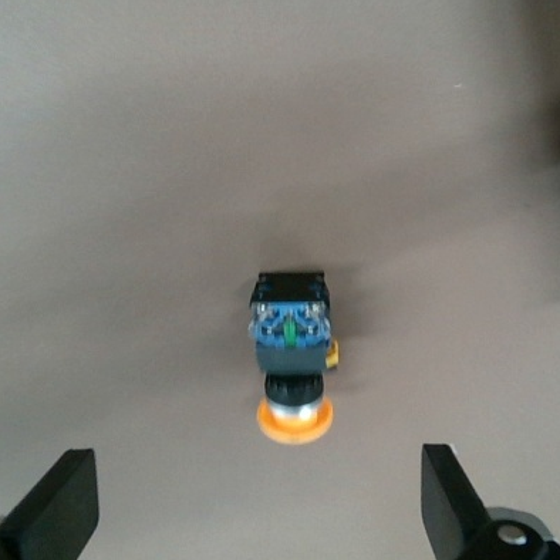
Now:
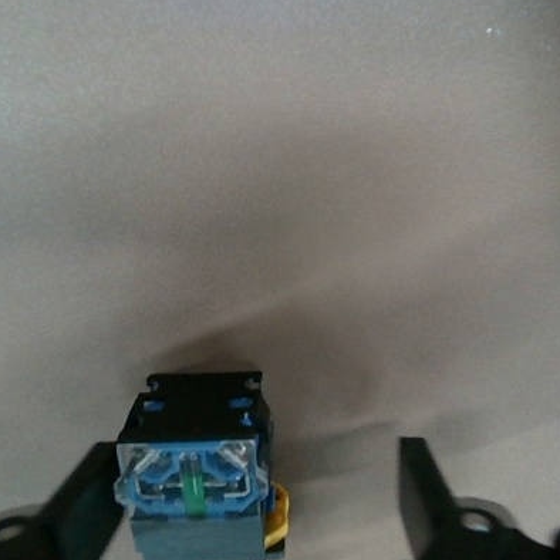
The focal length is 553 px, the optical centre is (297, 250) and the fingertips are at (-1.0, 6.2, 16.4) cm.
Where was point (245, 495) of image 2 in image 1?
[317, 336]
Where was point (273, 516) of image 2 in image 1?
[329, 351]
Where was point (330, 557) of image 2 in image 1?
[358, 386]
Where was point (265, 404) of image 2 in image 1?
[326, 289]
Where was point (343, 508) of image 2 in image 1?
[366, 357]
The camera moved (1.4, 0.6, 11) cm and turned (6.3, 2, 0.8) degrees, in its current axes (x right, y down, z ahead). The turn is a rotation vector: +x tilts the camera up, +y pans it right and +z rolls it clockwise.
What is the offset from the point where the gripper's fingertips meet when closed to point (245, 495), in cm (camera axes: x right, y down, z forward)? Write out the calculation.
Match in image 1: (317, 336)
Lens distortion: small
Without the rotation = (317, 336) rotated by (-6.3, -2, -0.8) degrees = (300, 399)
Parallax in y = 399 - 495 = -96 px
Pixels from centre = 399 - 250 = 149 px
Depth = (focal length * move down - pixels from centre * move ahead) / parallax = (553 * 0.6 - 149 * 11) / (-96) = (331.8 - 1639) / (-96) = -1307.2 / (-96) = 13.6 cm
Right of the camera = (x - centre x) * depth / focal length = (245 - 297) * 13.6 / 553 = -1.3 cm
Down from the camera = (y - centre y) * depth / focal length = (495 - 250) * 13.6 / 553 = 6.0 cm
From the fingertips = (right, down, depth) - fingertips = (-1.3, 6.0, 13.6) - (-1.0, 6.2, 16.4) = (-0.3, -0.2, -2.8) cm
If I closed now, would that point be between the fingertips? maybe
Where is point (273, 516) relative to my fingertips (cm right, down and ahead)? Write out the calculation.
Match in image 1: (329, 351)
Lens distortion: small
Without the rotation = (329, 351) rotated by (-6.3, -2, -0.8) degrees = (312, 415)
Parallax in y = 415 - 516 = -101 px
Pixels from centre = 415 - 250 = 165 px
Depth = (focal length * move down - pixels from centre * move ahead) / parallax = (553 * 0.6 - 165 * 11) / (-101) = (331.8 - 1815) / (-101) = -1483.2 / (-101) = 14.7 cm
Right of the camera = (x - centre x) * depth / focal length = (273 - 297) * 14.7 / 553 = -0.6 cm
Down from the camera = (y - centre y) * depth / focal length = (516 - 250) * 14.7 / 553 = 7.1 cm
From the fingertips = (right, down, depth) - fingertips = (-0.6, 7.1, 14.7) - (-1.0, 6.2, 16.4) = (0.4, 0.9, -1.7) cm
If I closed now, would that point be between the fingertips? yes
